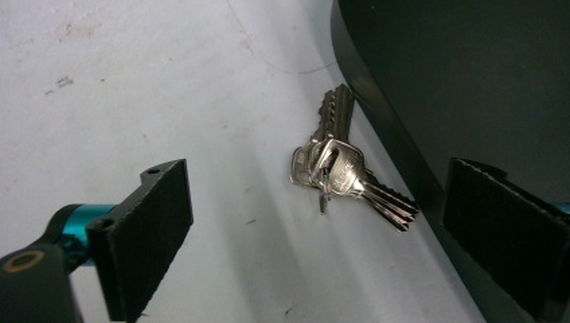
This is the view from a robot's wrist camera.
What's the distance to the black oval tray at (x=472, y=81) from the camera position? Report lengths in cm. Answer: 14.8
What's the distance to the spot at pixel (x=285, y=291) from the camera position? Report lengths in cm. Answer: 13.1
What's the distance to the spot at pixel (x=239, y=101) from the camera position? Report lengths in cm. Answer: 15.2
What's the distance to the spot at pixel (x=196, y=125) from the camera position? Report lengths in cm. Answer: 15.0
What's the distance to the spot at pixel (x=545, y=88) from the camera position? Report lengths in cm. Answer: 14.5
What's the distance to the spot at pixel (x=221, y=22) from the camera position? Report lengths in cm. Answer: 16.2
